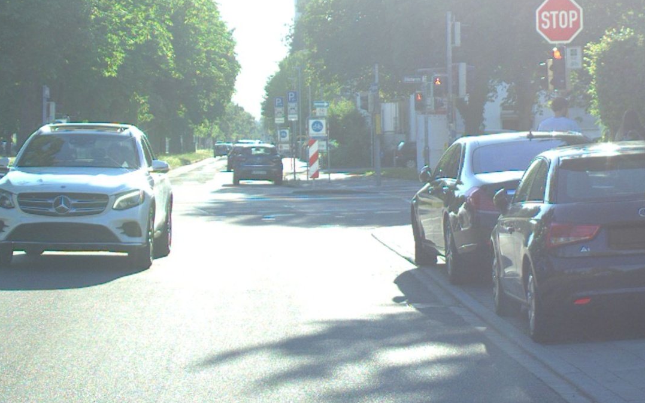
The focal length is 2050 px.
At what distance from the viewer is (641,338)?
1515cm

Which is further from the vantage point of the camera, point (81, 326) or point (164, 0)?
point (164, 0)

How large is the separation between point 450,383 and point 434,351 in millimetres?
2052

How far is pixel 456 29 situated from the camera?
62.8 m

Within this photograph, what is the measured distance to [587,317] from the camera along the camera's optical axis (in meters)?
14.4

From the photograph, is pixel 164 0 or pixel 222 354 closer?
pixel 222 354

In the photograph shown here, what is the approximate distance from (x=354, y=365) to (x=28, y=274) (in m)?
9.30

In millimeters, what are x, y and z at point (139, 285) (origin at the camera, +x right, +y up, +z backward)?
(-1867, -853, -20968)

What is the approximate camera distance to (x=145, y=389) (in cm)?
1247

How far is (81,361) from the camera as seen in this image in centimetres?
1406

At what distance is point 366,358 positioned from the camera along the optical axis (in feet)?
46.6

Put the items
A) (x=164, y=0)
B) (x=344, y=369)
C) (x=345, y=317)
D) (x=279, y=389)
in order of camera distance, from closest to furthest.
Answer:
1. (x=279, y=389)
2. (x=344, y=369)
3. (x=345, y=317)
4. (x=164, y=0)

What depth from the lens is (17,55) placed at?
2552 inches

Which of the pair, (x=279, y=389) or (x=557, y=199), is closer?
(x=279, y=389)

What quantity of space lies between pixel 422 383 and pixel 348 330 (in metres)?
3.57

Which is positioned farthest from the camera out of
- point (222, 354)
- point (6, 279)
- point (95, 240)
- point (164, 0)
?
point (164, 0)

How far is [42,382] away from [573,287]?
3828 millimetres

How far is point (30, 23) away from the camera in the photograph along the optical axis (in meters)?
65.1

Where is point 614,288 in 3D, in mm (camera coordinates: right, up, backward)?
(2034, -602, -14255)

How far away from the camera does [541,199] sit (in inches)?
633

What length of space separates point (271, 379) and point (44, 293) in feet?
24.6

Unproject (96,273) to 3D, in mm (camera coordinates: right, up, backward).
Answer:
(-2489, -791, -22691)

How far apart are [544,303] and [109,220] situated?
8.95 metres
